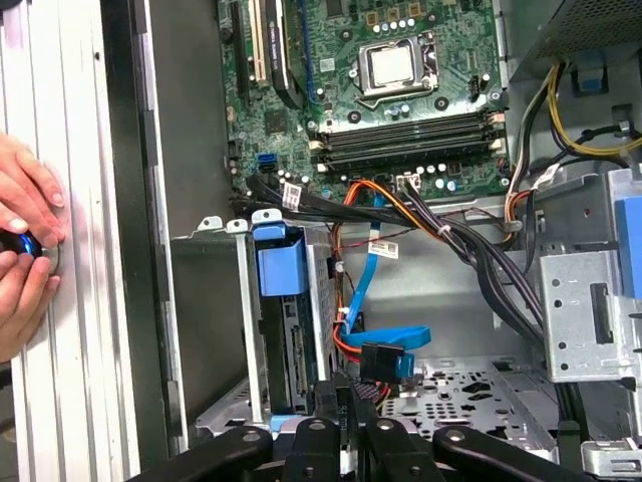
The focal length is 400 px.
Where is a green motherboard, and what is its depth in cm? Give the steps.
Position in the image: (388, 95)
Edges: (226, 100), (505, 100)
Apparent size = 505 - 226 = 279 px
Real size ≈ 25.1 cm
Depth = focal length * real size / apparent size = 400 * 25.1 / 279 = 36.0 cm
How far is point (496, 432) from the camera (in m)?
0.235
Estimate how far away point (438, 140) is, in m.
0.337
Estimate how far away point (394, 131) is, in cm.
34.4
